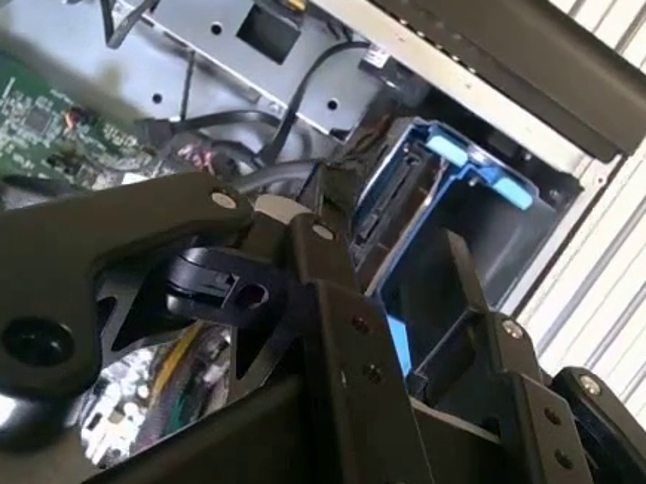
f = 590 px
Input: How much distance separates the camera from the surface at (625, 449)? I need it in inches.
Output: The depth is 3.8 inches.
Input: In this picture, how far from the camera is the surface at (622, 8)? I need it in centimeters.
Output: About 36.0 centimeters from the camera.
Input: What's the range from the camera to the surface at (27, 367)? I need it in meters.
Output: Estimated at 0.063 meters.
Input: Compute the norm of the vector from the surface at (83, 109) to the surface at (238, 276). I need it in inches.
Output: About 11.2 inches apart.
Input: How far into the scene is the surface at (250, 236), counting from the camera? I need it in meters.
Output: Depth: 0.110 meters.
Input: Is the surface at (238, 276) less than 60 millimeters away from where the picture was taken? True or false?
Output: False
